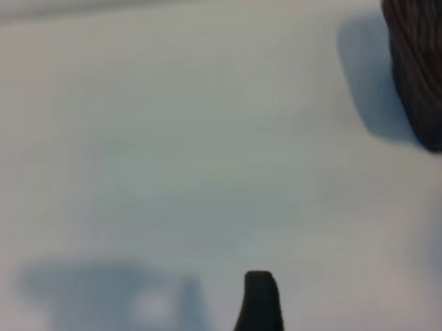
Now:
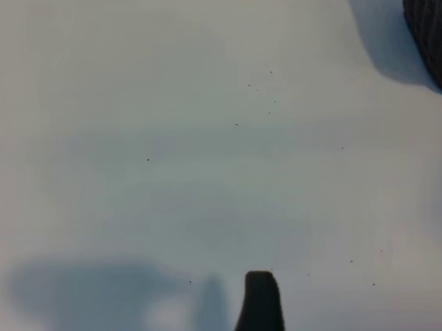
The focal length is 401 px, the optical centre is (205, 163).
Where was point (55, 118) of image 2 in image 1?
[101, 195]
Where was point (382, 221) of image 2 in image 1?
[375, 279]
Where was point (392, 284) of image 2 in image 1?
out of view
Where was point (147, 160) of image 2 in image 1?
[178, 229]
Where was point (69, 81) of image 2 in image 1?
[111, 161]
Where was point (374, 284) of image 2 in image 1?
out of view
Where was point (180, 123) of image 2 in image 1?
[203, 195]
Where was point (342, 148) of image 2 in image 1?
[340, 214]
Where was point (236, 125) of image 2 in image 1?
[250, 195]
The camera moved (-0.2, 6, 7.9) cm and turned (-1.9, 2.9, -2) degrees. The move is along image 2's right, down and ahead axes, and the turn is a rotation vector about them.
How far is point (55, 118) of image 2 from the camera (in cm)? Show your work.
In image 1: (101, 195)
Lens distortion: small
With the camera's turn undone = (101, 195) rotated by (1.9, -2.9, 2) degrees = (78, 178)
Parallax in y = 178 - 118 = 60 px
Pixels from centre = 178 - 163 = 15 px
Depth = (focal length * move down - pixels from centre * move ahead) / parallax = (401 * 6 - 15 * 7.9) / 60 = (2406 - 118.5) / 60 = 2287.5 / 60 = 38.1 cm
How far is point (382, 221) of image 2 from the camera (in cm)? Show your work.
In image 1: (375, 279)
Lens distortion: small
With the camera's turn undone = (375, 279) rotated by (1.9, -2.9, 2) degrees = (346, 268)
Parallax in y = 268 - 221 = 47 px
Pixels from centre = 268 - 163 = 105 px
Depth = (focal length * move down - pixels from centre * move ahead) / parallax = (401 * 6 - 105 * 7.9) / 47 = (2406 - 829.5) / 47 = 1576.5 / 47 = 33.5 cm
